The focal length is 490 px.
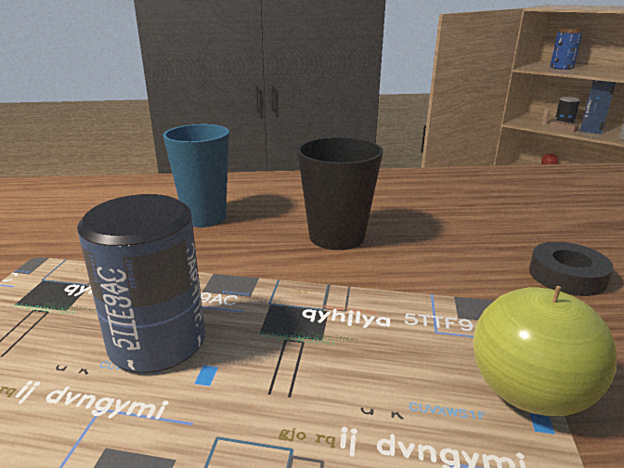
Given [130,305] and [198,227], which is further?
[198,227]

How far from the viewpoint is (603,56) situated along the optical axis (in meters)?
2.06

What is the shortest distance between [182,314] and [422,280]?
227 millimetres

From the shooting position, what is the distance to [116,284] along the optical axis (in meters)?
0.30

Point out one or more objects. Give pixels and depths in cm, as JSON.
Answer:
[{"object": "cup", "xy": [200, 170], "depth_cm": 51.0}, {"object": "can", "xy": [144, 280], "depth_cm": 30.5}]

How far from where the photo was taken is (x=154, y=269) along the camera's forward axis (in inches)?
11.99

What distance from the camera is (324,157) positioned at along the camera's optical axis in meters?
0.53

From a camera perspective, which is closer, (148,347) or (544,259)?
(148,347)

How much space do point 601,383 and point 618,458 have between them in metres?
0.05

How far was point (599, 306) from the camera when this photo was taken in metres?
0.42

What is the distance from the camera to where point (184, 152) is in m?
0.50

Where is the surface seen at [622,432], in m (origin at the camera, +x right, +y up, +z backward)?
(0.188, -0.120, -0.308)

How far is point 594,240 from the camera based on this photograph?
0.53 m

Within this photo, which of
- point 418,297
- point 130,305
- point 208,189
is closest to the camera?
point 130,305

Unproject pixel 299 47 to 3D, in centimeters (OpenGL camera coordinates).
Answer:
(-4.9, 69.8, -183.3)

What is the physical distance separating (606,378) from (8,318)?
0.43 metres

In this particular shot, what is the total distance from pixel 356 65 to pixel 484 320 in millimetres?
1716

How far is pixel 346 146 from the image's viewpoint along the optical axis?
0.52 metres
